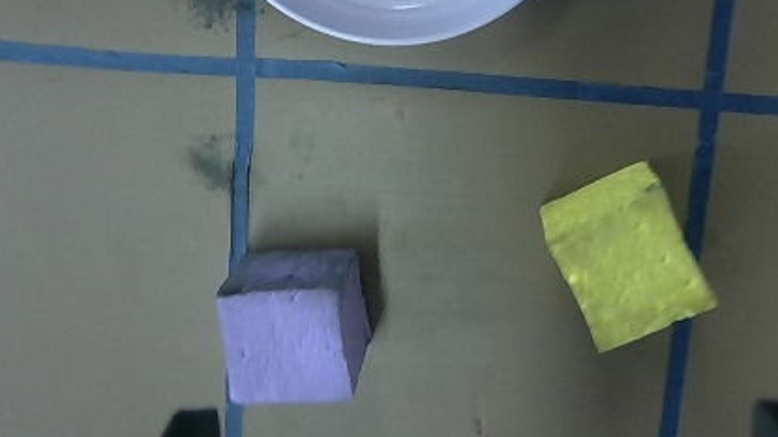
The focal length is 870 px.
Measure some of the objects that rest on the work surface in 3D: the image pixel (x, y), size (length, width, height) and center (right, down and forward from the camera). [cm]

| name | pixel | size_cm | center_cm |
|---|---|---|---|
| yellow cube | [617, 241] | [6.6, 5.8, 6.0] | [11.3, 1.3, 42.9] |
| purple cube | [295, 325] | [6.4, 6.2, 6.0] | [-4.4, 5.0, 45.7] |

